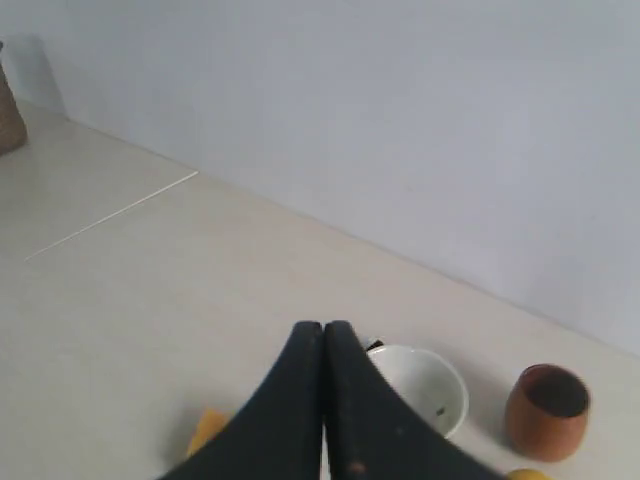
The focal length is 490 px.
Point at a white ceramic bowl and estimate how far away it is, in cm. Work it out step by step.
Position in the image: (427, 382)
Opposite edges: (390, 345), (463, 418)
Span in pixels = √((463 - 390)² + (418 - 345)²) = 103 px
Real span ≈ 10.9 cm
Depth = focal length · real span / span in pixels = 490 · 10.9 / 103 = 51.9 cm
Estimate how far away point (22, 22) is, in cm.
120.8
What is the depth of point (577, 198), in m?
0.559
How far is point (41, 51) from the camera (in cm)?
121.9
